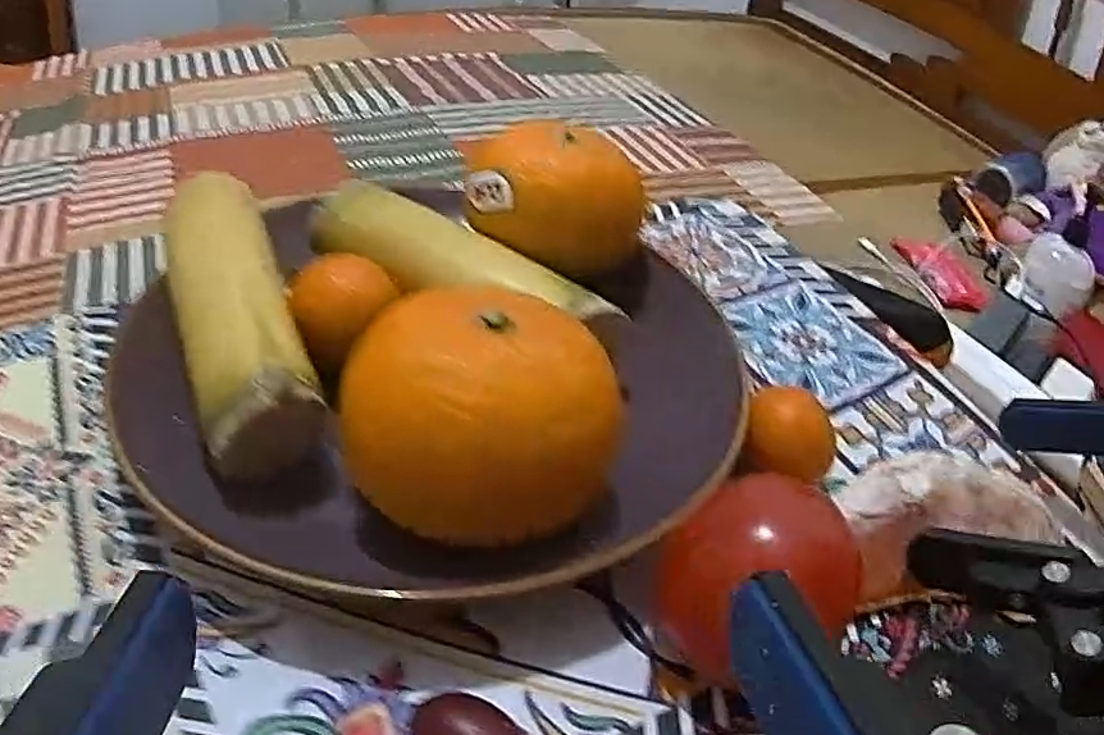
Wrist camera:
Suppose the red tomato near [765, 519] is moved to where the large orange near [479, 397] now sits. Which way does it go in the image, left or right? left
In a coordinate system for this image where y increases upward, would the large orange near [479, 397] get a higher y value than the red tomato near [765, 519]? yes
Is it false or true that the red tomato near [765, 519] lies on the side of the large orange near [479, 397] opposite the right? false
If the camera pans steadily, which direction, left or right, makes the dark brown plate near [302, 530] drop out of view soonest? right
